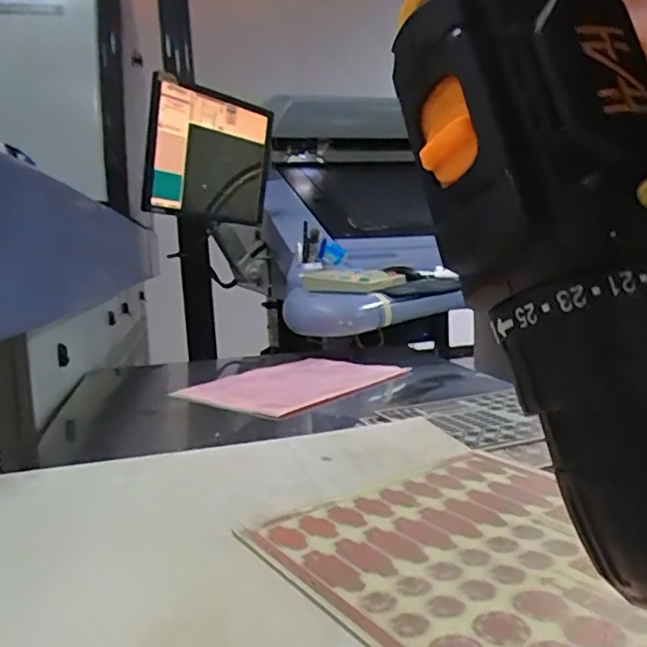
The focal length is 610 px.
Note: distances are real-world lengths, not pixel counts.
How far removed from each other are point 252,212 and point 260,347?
0.982m

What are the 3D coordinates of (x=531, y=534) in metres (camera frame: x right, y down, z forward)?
(0.087, 0.088, 0.252)

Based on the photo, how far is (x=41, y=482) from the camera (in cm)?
34.3

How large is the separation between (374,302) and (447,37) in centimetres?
101.3

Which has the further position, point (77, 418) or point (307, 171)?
point (307, 171)

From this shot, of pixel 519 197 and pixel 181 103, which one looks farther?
pixel 181 103

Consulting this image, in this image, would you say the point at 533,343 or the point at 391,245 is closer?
the point at 533,343

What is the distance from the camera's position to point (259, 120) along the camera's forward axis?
155.2cm

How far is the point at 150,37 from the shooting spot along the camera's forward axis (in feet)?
7.152

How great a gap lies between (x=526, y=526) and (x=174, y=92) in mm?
1319

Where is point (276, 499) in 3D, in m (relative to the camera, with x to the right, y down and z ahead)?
(-0.024, 0.088, 0.305)

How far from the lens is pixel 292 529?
267mm

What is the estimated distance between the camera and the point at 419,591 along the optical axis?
21.5 centimetres

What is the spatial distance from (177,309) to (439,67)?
2208 millimetres

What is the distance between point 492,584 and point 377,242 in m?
1.327

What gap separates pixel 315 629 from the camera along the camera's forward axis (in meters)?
0.204

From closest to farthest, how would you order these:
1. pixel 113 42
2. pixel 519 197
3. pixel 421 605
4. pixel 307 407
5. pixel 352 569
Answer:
pixel 519 197 → pixel 421 605 → pixel 352 569 → pixel 307 407 → pixel 113 42

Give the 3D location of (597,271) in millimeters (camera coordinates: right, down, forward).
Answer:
(57, -11, 127)

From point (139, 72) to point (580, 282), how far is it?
89.88 inches

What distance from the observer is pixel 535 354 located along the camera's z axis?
13.6cm

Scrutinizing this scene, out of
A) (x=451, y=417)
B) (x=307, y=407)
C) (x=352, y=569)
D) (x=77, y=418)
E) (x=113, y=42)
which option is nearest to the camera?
(x=352, y=569)

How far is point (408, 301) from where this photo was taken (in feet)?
3.917

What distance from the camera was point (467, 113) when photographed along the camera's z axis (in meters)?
0.136
